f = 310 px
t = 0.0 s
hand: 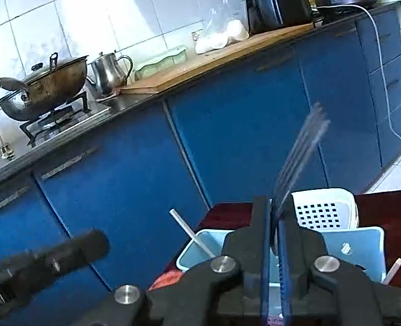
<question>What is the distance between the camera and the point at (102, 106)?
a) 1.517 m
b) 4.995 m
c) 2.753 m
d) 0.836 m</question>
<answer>d</answer>
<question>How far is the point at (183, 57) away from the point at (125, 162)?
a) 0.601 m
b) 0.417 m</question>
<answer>a</answer>
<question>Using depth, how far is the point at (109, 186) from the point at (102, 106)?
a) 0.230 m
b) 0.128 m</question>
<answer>a</answer>
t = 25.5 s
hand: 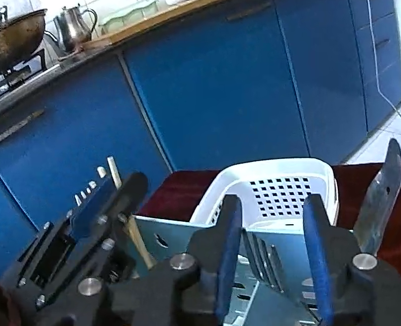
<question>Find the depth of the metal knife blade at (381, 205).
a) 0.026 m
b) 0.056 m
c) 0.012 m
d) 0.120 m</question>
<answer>d</answer>
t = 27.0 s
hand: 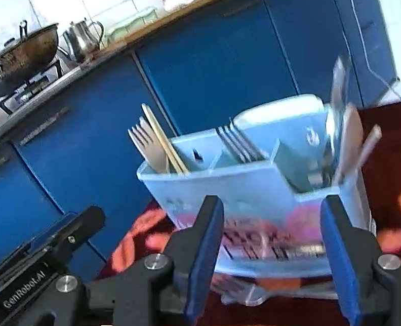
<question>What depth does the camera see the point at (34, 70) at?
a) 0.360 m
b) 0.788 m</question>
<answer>b</answer>
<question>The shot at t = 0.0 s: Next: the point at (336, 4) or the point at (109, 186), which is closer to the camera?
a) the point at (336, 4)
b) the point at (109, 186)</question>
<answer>b</answer>
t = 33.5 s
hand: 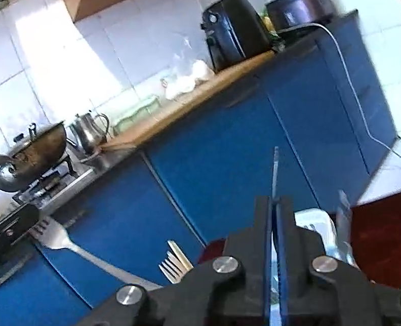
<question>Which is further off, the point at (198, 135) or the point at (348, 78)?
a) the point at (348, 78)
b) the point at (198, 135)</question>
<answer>a</answer>
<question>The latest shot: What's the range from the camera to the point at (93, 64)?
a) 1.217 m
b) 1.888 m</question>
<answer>a</answer>
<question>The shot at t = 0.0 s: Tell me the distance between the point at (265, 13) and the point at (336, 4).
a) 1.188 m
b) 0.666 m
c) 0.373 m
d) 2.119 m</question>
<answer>c</answer>
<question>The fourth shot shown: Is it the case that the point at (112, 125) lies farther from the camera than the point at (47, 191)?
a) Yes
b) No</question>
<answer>a</answer>
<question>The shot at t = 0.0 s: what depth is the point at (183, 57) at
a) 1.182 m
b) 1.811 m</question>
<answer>a</answer>
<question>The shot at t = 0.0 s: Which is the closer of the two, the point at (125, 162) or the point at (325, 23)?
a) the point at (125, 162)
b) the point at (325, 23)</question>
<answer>a</answer>
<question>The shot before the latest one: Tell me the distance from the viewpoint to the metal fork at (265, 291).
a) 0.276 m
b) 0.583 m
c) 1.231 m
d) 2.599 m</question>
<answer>a</answer>
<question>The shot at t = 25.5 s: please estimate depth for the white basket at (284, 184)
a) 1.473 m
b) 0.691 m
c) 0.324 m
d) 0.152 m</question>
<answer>c</answer>
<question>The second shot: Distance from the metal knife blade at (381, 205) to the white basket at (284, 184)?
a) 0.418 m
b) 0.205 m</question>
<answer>b</answer>
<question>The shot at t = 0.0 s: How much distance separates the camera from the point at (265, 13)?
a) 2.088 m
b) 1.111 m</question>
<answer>b</answer>
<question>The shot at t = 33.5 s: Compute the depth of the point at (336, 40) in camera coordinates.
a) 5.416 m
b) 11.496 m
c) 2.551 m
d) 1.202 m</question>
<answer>d</answer>
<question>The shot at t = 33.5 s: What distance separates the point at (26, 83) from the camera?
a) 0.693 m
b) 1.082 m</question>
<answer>b</answer>
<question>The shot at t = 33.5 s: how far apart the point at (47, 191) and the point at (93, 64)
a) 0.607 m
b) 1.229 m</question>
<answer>a</answer>
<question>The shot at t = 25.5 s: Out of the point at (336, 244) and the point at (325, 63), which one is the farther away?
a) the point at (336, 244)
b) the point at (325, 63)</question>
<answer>b</answer>
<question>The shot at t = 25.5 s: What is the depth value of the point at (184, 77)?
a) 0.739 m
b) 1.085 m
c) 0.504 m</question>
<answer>a</answer>
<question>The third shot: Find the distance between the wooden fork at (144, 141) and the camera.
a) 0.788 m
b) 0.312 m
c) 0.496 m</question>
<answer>b</answer>
